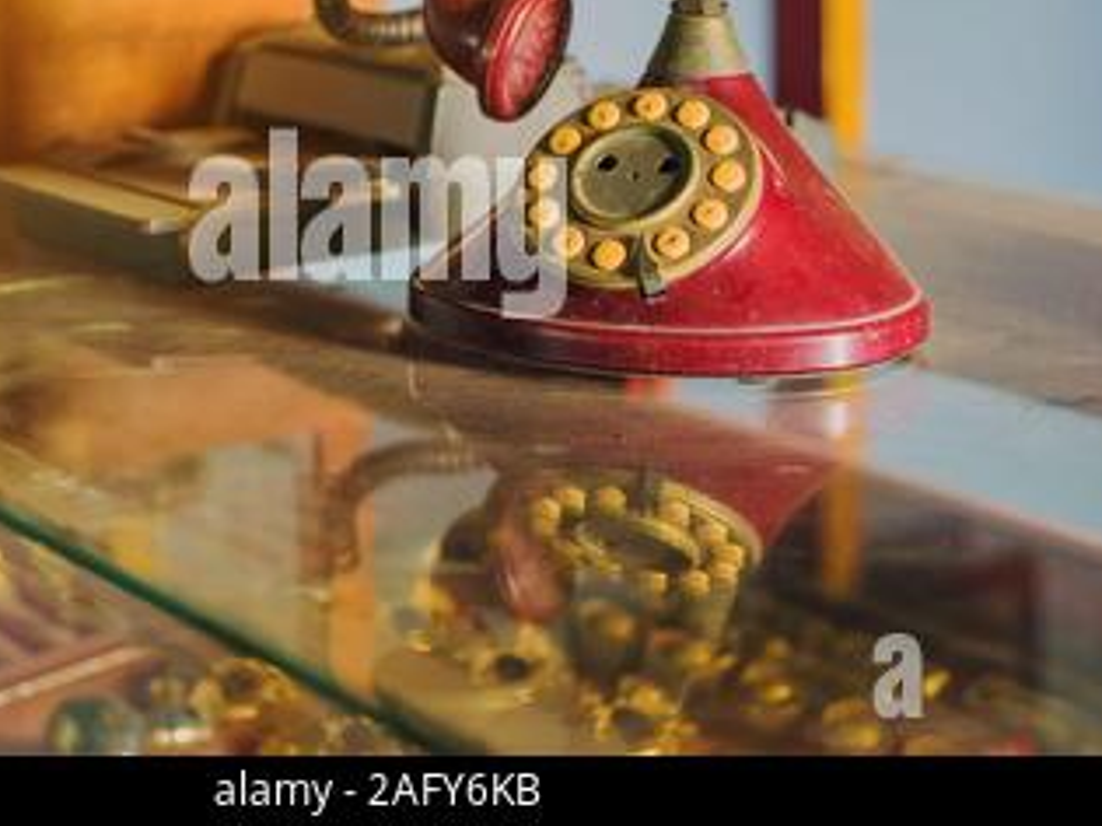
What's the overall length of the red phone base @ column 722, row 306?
It's 0.17 m long.
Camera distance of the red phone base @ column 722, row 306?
Depth: 1.45 m.
